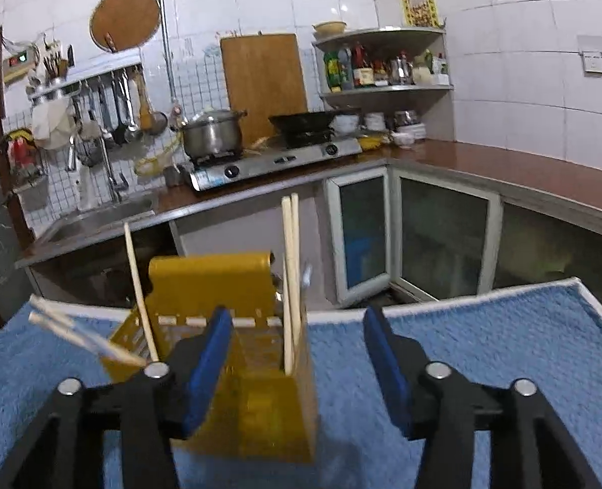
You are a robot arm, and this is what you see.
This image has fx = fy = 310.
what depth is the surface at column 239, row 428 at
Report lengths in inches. Approx. 7.8 in.
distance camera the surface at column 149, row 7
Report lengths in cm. Approx. 103.8 cm.
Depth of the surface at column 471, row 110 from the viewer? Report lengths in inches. Approx. 52.4 in.
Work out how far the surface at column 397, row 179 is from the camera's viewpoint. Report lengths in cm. Approx. 124.7 cm.
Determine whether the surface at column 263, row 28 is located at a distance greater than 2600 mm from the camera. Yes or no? No.
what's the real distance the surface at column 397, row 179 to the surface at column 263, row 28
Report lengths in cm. Approx. 107.2 cm.
